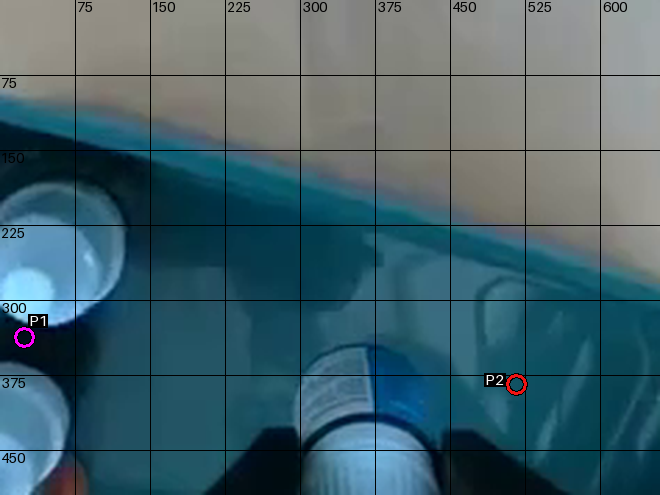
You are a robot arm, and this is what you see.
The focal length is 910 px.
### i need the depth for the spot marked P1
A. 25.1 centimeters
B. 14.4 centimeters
B.

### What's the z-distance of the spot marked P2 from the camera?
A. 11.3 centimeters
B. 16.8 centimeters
B.

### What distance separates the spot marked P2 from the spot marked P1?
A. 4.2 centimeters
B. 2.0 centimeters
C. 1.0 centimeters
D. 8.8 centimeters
D.

